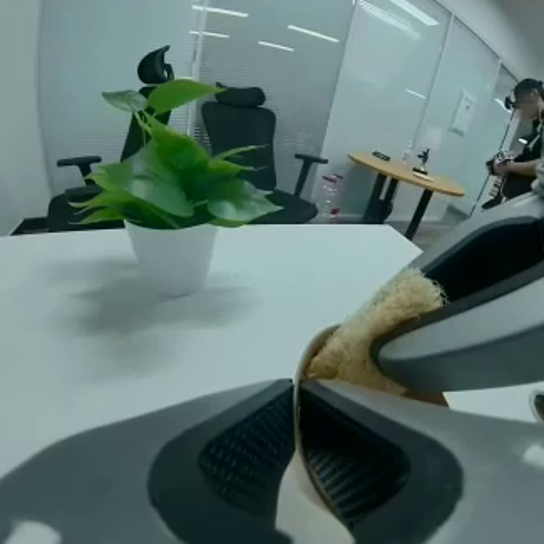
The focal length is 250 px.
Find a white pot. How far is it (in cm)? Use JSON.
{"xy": [173, 256], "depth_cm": 23.7}
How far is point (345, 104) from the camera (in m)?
1.869
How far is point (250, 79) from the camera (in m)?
1.540
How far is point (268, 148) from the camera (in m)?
1.579
